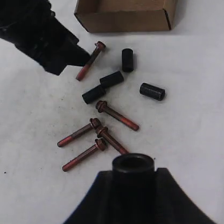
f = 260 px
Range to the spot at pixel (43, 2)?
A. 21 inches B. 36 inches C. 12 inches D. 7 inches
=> C
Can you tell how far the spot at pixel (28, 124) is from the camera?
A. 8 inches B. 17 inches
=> B
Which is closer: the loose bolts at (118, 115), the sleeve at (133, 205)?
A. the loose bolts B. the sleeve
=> B
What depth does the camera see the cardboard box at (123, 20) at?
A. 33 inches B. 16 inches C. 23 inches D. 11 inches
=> B
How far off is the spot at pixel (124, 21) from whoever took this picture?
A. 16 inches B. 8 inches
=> A
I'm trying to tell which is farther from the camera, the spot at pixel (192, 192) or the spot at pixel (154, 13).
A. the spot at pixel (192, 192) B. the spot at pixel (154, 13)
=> B
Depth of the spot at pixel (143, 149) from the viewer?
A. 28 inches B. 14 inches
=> B
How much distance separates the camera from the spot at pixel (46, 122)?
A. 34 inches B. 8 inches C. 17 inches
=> C
